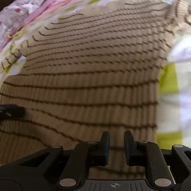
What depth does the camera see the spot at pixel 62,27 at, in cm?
47.2
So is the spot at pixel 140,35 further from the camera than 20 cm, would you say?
yes
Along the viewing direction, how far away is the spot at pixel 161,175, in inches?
2.2
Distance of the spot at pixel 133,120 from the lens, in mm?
196
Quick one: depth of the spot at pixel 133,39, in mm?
296
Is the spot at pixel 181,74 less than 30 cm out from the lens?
yes
